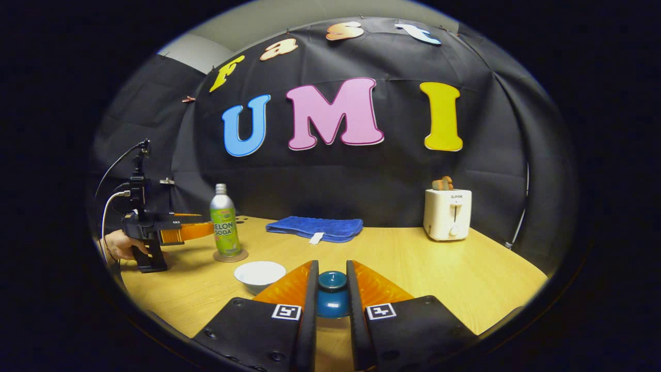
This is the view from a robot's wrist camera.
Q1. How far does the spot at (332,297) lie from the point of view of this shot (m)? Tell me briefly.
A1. Close to 0.091 meters.

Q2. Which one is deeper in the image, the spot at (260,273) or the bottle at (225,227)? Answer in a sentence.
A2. The bottle is deeper.

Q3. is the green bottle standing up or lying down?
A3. the green bottle is standing upright.

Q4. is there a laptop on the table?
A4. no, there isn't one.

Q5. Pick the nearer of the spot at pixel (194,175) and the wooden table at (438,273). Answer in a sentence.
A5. That's the wooden table at (438,273).

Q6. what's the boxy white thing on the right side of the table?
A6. it's a toaster.

